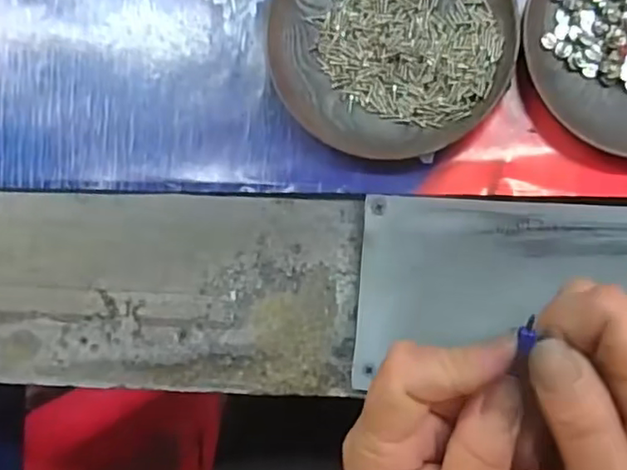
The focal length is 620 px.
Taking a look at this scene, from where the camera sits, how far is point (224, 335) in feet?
1.042

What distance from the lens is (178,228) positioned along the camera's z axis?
1.064 feet

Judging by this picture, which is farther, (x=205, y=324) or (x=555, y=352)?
(x=205, y=324)

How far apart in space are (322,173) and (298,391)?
0.109 metres

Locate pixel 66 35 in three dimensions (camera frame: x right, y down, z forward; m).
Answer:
(-0.126, -0.104, 0.340)

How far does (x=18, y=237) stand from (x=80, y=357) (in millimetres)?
70

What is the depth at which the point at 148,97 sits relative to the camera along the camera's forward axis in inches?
13.00

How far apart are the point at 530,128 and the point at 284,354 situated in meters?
0.165

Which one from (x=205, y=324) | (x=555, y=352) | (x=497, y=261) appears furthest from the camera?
(x=205, y=324)

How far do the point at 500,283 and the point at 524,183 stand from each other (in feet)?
0.163

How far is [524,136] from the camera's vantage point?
0.293 m

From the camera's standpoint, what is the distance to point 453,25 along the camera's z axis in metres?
0.296

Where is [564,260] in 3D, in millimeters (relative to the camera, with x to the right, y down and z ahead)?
(117, 12, 277)

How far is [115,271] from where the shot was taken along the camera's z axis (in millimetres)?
331

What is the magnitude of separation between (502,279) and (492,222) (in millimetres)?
27

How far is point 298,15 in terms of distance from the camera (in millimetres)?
308

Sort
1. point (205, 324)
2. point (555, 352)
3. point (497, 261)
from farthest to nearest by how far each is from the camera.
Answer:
point (205, 324) > point (497, 261) > point (555, 352)

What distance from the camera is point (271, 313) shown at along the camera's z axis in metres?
0.315

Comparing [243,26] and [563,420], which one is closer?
[563,420]

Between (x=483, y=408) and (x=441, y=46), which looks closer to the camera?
(x=483, y=408)

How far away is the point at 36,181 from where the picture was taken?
338 millimetres

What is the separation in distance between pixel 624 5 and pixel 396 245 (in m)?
0.153

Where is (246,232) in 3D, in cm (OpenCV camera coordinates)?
(-3.2, -0.1, 31.9)
